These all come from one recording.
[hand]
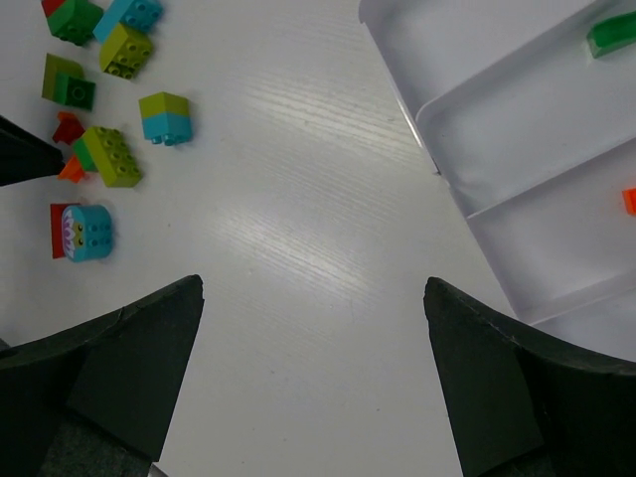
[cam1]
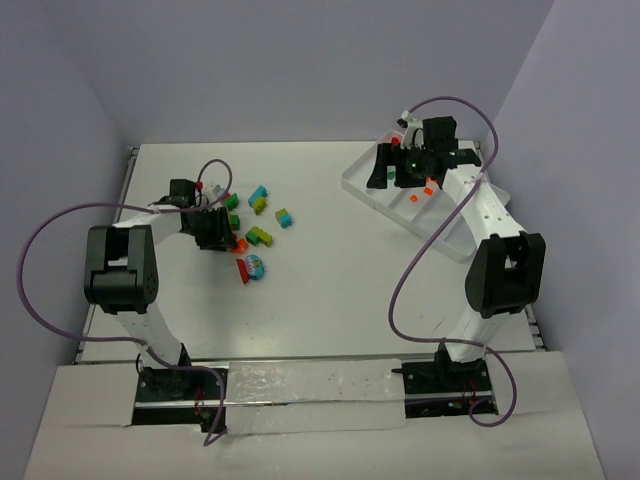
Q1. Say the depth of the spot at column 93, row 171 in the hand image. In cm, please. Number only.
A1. 44.4

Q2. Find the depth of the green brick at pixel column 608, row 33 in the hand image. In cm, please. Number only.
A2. 23.5

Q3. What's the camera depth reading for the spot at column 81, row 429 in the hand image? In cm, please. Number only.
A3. 7.7

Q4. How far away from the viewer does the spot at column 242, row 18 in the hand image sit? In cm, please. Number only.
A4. 34.9

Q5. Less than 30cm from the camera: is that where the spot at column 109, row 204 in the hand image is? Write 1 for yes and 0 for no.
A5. 0

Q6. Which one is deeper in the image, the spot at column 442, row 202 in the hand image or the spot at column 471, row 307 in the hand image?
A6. spot at column 442, row 202 in the hand image

